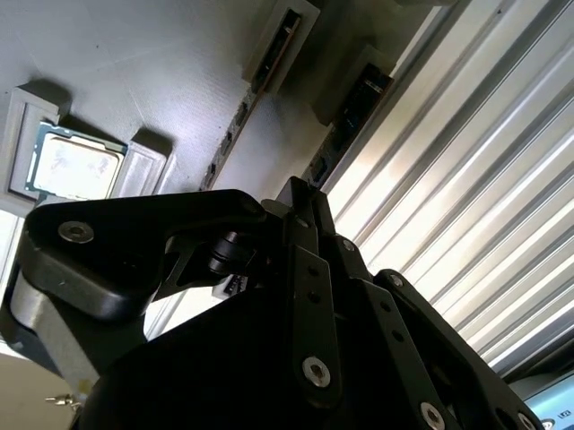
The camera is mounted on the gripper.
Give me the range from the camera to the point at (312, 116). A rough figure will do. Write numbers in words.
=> Seventeen centimetres.
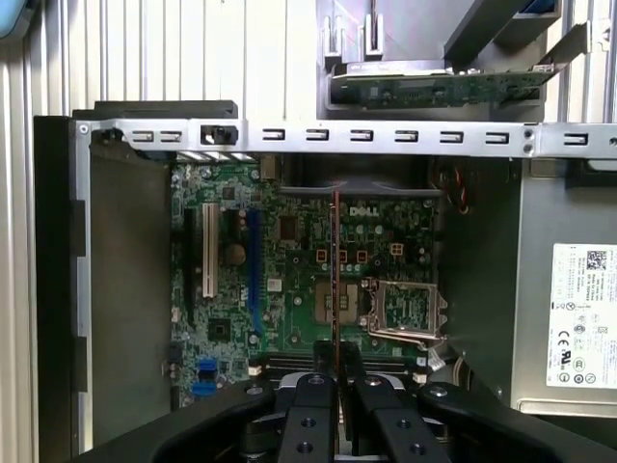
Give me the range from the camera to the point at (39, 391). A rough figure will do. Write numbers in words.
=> Twenty-one centimetres.
